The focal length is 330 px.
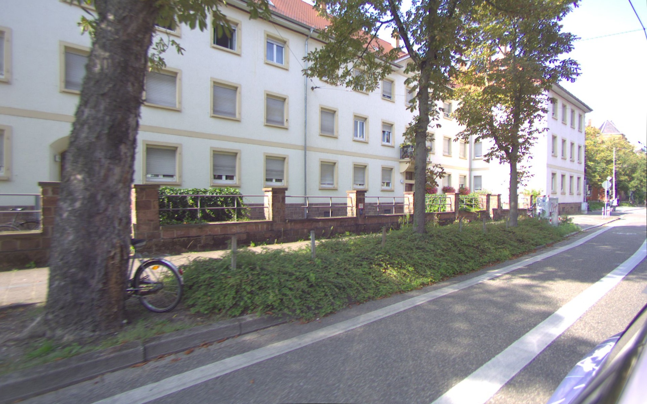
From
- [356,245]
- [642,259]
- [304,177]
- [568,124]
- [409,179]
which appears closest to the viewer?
[356,245]

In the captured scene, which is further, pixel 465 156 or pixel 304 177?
pixel 465 156

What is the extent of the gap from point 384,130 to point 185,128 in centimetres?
1569

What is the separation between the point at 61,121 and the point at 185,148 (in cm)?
421

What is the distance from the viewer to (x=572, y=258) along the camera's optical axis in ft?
27.3

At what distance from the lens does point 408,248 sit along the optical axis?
22.0 feet

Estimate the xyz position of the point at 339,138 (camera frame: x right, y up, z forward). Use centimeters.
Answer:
(118, 341, 1995)

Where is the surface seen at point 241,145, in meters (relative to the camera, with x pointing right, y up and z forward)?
(-3.68, 2.43, 15.90)

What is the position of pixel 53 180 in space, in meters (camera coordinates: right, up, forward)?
(-9.22, 0.58, 11.62)

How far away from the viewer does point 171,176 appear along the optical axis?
14094 mm

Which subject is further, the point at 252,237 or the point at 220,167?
the point at 220,167

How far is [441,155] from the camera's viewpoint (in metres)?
27.3

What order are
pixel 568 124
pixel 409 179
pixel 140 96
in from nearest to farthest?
pixel 140 96 < pixel 409 179 < pixel 568 124

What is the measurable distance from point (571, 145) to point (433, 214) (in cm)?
2329

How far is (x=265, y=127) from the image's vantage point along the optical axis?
659 inches

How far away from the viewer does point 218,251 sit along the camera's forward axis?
8439 millimetres

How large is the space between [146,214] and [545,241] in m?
11.7

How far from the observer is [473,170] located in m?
30.8

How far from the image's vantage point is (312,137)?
1865 centimetres

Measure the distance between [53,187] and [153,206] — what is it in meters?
6.46

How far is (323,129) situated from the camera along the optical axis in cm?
1937

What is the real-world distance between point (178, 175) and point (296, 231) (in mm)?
6591

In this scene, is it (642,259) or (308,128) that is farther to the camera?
(308,128)
